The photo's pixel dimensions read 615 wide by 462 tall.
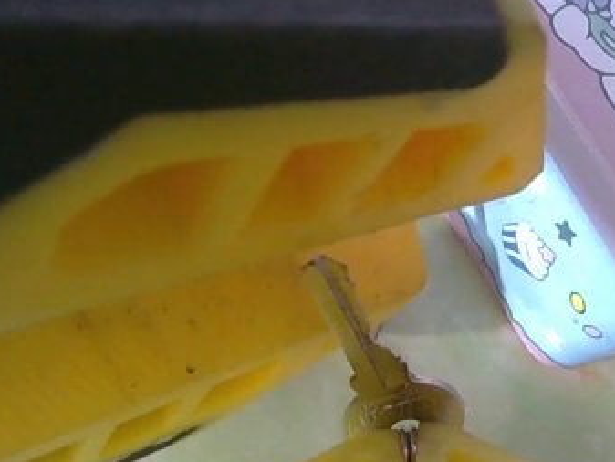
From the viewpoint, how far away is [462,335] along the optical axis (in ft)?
0.656

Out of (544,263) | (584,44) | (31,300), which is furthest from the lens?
(544,263)

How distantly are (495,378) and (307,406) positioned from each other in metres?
0.054

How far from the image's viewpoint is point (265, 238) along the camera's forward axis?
52 millimetres

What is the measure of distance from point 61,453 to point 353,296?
3.7 cm

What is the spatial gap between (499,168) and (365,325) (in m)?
0.036

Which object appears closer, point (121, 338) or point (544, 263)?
point (121, 338)

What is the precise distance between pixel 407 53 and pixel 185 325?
48 mm

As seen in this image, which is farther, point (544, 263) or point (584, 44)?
point (544, 263)

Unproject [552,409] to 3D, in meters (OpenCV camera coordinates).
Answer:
(0.070, 0.051, 0.198)

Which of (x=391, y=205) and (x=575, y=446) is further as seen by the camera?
(x=575, y=446)

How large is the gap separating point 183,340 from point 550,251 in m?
0.119

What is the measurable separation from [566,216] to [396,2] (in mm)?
134

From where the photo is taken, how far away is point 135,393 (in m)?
0.072

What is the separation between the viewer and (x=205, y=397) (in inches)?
3.26

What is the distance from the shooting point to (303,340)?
0.086m

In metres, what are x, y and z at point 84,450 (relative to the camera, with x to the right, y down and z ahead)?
(-0.021, 0.021, 0.073)

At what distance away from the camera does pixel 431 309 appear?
0.657ft

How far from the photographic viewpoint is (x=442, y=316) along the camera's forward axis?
0.657ft

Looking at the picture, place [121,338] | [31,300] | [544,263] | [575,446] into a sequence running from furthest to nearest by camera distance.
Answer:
1. [575,446]
2. [544,263]
3. [121,338]
4. [31,300]

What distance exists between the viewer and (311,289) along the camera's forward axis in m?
0.089

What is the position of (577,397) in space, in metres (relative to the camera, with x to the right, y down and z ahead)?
(0.078, 0.048, 0.201)

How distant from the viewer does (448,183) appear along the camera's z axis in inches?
2.38
